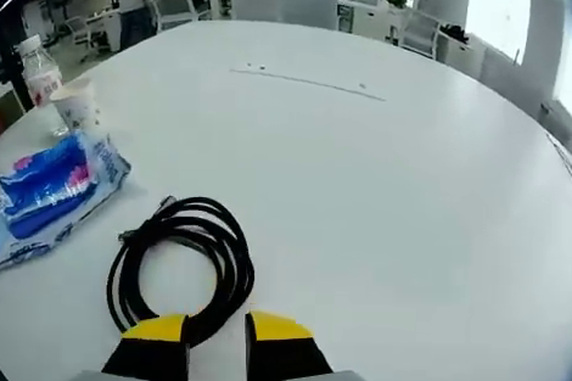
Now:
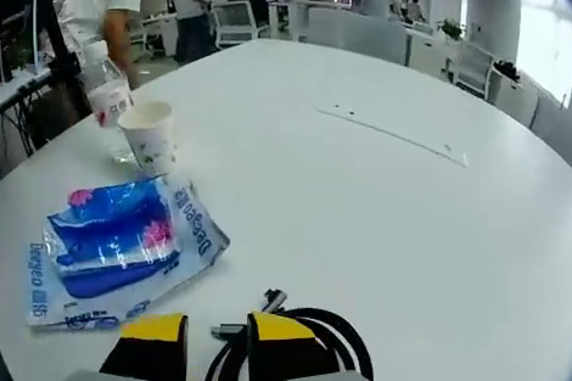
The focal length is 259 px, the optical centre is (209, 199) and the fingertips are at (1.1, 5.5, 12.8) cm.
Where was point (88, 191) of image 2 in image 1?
[29, 157]
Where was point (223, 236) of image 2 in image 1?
[126, 164]
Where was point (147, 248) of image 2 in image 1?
[71, 187]
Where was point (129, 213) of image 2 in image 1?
[56, 161]
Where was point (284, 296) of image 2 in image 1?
[172, 198]
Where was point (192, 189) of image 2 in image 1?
[109, 139]
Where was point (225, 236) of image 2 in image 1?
[127, 163]
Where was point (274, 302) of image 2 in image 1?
[164, 205]
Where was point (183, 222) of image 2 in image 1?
[100, 163]
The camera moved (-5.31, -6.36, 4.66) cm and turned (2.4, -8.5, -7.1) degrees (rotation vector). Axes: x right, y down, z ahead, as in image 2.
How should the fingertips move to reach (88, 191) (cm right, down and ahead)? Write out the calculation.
In image 1: (29, 157)
Lens distortion: too large to triangulate
Depth by eye ≈ 27.9 cm
Right of the camera ≈ -14.2 cm
Down from the camera ≈ -0.9 cm
Offset = (right, down, depth) - fingertips = (-14.2, -0.9, 27.9) - (1.1, 5.5, 12.8) = (-15.3, -6.4, 15.1) cm
Between the fingers? no
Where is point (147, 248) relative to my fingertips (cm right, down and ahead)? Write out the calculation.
In image 1: (71, 187)
Lens distortion: too large to triangulate
Depth by eye ≈ 22.8 cm
Right of the camera ≈ -5.6 cm
Down from the camera ≈ 4.5 cm
Offset = (right, down, depth) - fingertips = (-5.6, 4.5, 22.8) - (1.1, 5.5, 12.8) = (-6.7, -1.0, 10.0) cm
Between the fingers? no
